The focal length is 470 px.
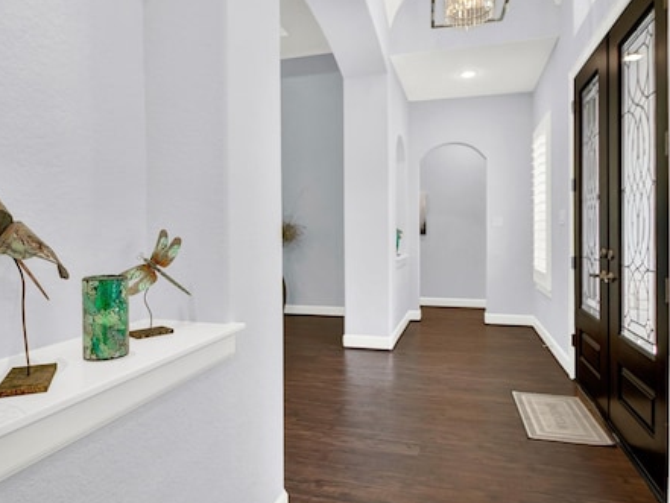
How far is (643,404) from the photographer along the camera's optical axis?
2.25 metres

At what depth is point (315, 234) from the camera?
21.0 feet

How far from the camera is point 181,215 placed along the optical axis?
144 cm

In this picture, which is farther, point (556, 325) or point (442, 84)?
point (442, 84)

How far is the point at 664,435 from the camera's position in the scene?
202 cm

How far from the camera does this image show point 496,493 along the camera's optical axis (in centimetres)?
208

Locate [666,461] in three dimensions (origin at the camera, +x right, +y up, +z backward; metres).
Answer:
(1.38, -0.87, -1.99)

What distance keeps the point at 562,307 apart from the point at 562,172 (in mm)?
1136

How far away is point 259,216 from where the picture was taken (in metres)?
1.64

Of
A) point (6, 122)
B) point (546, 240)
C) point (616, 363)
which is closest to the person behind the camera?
point (6, 122)

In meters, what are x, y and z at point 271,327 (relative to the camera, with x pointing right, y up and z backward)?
(-0.24, -0.28, -1.78)

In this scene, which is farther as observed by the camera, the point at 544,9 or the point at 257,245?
the point at 544,9

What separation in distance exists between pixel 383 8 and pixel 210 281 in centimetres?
362

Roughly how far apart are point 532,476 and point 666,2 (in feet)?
7.01

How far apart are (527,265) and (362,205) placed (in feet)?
7.97

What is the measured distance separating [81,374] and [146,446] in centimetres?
27

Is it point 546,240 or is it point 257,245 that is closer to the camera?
point 257,245

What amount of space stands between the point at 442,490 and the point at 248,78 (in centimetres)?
187

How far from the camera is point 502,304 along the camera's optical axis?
578 centimetres

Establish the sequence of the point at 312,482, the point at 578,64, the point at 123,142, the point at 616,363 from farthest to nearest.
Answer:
the point at 578,64, the point at 616,363, the point at 312,482, the point at 123,142

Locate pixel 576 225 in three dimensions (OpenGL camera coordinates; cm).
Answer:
(176, 19, -345)

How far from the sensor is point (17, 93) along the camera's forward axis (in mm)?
1029

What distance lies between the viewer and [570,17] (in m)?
3.55
